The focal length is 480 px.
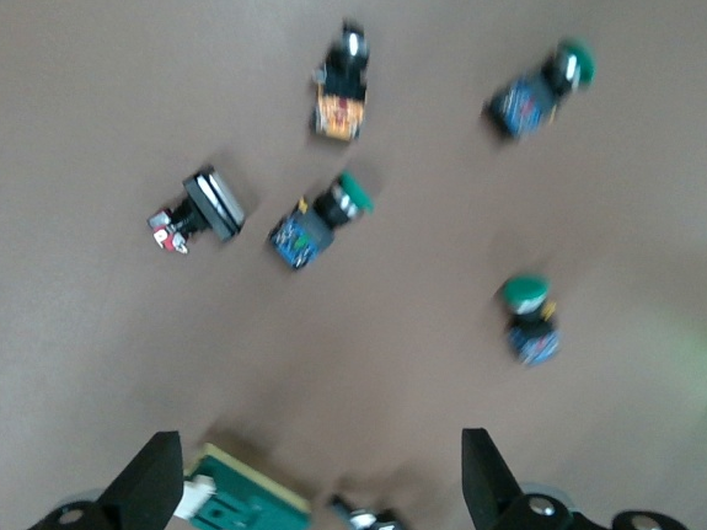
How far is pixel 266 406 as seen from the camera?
16.51 inches

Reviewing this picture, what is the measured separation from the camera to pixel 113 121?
328 mm

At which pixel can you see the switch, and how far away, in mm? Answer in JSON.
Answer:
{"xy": [246, 509], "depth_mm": 401}

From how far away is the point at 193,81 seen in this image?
0.331 m

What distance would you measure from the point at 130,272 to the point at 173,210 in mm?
65

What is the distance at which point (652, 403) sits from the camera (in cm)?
52.1

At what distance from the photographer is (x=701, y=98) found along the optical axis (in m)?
0.421

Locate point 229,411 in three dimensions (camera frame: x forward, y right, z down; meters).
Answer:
(0.413, -0.108, 0.127)

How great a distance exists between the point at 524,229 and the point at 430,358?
144mm

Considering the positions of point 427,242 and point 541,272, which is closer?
point 427,242

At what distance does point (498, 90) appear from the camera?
0.379 metres

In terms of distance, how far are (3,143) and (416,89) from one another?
294 millimetres

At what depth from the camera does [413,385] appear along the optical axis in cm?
44.6

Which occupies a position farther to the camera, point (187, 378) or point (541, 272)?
point (541, 272)

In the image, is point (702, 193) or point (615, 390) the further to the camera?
point (615, 390)

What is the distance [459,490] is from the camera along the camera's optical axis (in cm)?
49.8

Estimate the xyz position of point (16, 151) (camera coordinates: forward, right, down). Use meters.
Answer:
(0.321, -0.230, -0.077)

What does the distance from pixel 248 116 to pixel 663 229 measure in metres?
0.397
